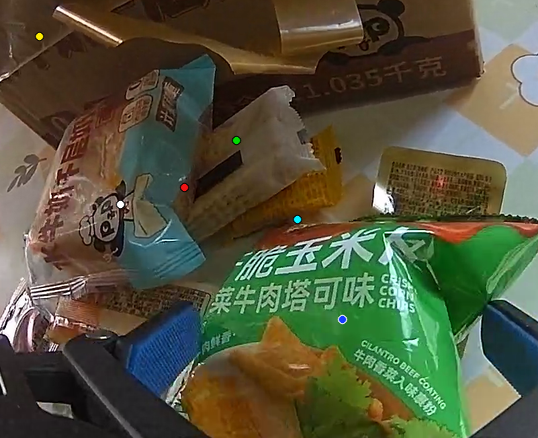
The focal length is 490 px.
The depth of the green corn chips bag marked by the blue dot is one hundred seven millimetres.
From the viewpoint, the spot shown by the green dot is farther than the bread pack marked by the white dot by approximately forty-three millimetres.
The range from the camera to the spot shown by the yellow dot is two hundred thirty-four millimetres.
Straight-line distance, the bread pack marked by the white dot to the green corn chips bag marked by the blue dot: one hundred twenty-three millimetres.
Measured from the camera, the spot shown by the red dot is two hundred twenty-five millimetres away.
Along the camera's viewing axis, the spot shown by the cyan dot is two hundred forty-one millimetres out.
